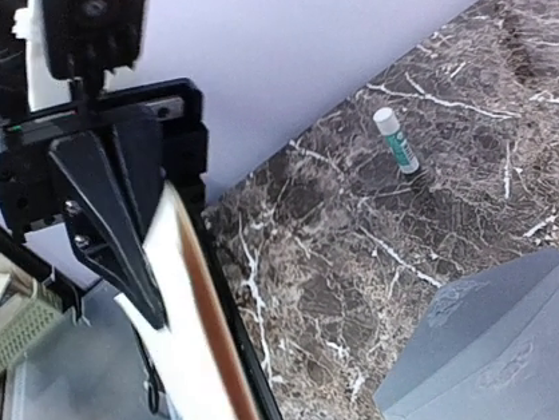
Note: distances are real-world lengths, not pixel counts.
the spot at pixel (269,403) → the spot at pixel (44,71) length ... 15.2 inches.
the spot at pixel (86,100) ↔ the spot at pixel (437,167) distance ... 17.5 inches.
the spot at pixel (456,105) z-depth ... 23.0 inches.
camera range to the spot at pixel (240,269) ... 23.9 inches.
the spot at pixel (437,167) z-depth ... 20.9 inches.
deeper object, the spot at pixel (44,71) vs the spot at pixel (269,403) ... The spot at pixel (269,403).
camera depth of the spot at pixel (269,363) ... 18.7 inches.
